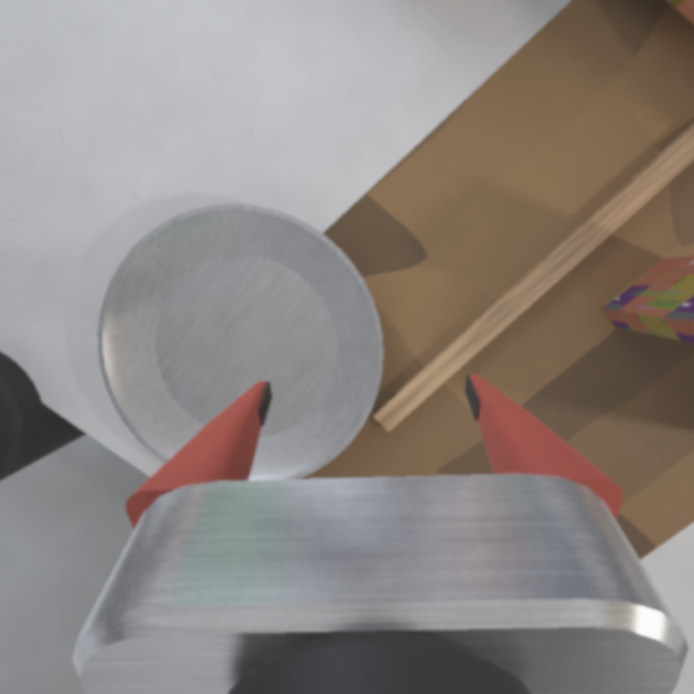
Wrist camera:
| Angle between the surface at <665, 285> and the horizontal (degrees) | 90 |
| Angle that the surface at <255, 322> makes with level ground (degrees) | 0 |
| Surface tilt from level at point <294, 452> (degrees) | 28 |
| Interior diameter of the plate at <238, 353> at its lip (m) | 0.16 |
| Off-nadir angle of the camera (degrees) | 10 |
